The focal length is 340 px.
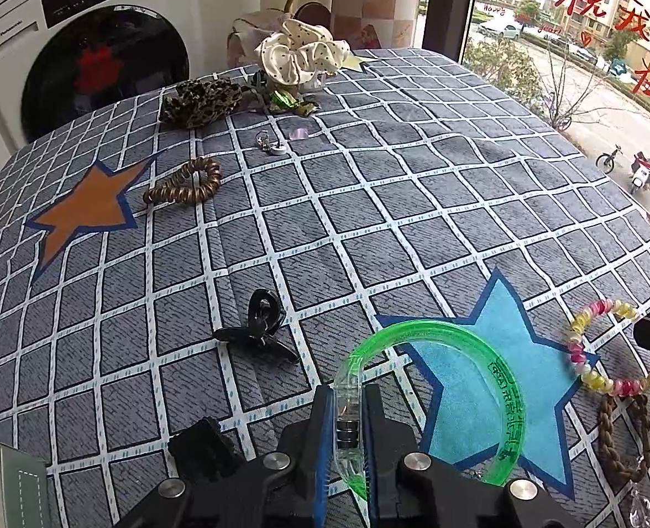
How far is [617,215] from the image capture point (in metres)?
0.234

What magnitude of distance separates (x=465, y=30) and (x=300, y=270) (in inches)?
35.43

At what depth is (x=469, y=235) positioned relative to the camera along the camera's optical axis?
0.686 feet

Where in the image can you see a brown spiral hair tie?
(184, 187)

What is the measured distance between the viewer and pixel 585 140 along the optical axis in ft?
7.206

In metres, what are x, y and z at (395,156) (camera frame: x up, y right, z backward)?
(0.089, 0.056, -0.264)

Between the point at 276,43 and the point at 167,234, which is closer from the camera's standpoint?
the point at 167,234

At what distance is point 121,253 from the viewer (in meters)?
0.207

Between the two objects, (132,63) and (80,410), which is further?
(132,63)

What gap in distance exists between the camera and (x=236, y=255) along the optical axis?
7.89 inches

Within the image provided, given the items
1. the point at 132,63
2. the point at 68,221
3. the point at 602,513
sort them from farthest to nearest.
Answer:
the point at 132,63, the point at 68,221, the point at 602,513

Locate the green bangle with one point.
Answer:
(488, 371)

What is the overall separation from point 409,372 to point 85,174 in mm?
349

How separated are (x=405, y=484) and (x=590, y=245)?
0.245m

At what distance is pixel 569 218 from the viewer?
226mm

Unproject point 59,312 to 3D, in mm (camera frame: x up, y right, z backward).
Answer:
(-25, -182, -179)

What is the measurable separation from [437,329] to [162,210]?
0.678 ft

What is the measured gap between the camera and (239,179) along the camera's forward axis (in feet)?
0.801

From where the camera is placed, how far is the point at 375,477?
0.069 m

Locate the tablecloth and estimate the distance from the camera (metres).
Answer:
[345,216], 0.220 metres
